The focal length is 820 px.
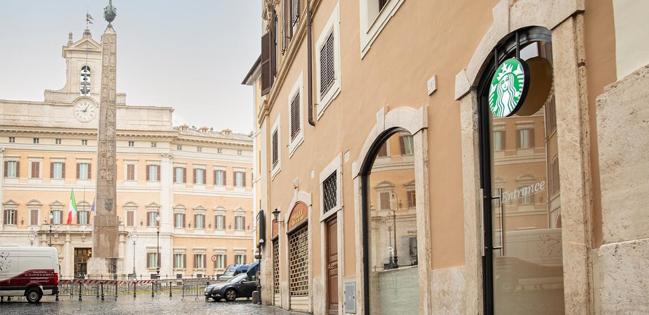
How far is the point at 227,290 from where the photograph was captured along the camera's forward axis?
98.1ft

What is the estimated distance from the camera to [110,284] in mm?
37719

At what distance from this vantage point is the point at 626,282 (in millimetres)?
4703

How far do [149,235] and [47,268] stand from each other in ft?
131

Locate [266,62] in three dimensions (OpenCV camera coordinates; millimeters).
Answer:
(-1645, -2691, 23359)

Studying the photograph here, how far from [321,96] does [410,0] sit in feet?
19.7

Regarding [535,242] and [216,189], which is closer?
[535,242]

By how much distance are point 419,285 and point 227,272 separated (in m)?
37.3

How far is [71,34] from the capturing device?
2842 inches

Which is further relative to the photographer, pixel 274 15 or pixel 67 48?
pixel 67 48

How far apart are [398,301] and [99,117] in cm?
3551

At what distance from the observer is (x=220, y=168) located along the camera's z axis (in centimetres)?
7338

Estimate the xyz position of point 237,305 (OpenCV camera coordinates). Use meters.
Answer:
(-2.49, 4.27, 23.66)

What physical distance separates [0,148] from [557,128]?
2659 inches

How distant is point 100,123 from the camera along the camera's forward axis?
43.2 meters

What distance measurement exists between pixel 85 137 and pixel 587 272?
67.1m

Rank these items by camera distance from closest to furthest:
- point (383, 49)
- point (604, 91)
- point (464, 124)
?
point (604, 91) → point (464, 124) → point (383, 49)

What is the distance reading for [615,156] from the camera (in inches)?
191

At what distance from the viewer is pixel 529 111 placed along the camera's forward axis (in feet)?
20.4

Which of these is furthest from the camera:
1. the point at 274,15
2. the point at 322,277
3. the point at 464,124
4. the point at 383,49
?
the point at 274,15

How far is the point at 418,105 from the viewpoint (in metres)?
9.06

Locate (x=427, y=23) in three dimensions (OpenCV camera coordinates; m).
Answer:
(1.08, -1.40, 8.60)
